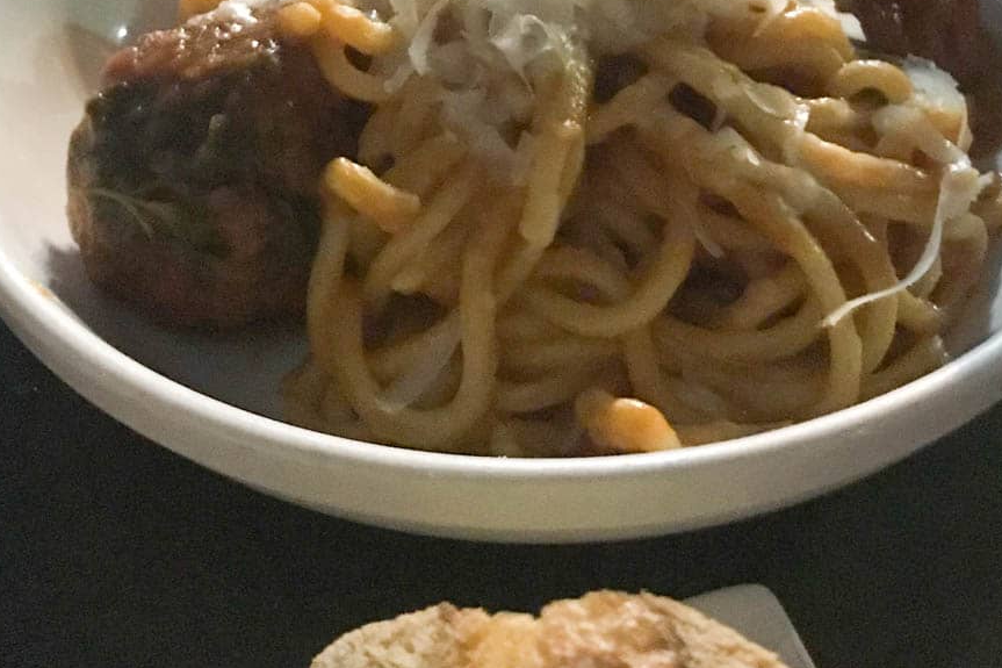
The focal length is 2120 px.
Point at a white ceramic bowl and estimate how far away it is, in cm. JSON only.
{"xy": [232, 387], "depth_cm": 38.3}
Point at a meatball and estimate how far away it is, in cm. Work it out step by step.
Position in the image: (206, 173)
Endpoints: (165, 322), (246, 16)
Apparent size = √((246 - 165)² + (322 - 16)²) = 317 px
Actual size ≈ 5.7 cm
Distance = focal length · actual size / apparent size = 2120 · 5.7 / 317 = 38.1 cm
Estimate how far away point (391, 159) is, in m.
0.40
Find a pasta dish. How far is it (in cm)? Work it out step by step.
Position in the image: (561, 134)
Endpoints: (78, 141), (970, 134)
Apparent size = √((970 - 78)² + (141 - 134)²) = 892 px
Actual size ≈ 16.6 cm
Distance = focal length · actual size / apparent size = 2120 · 16.6 / 892 = 39.5 cm
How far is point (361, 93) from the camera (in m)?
0.40
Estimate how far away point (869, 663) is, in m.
0.33
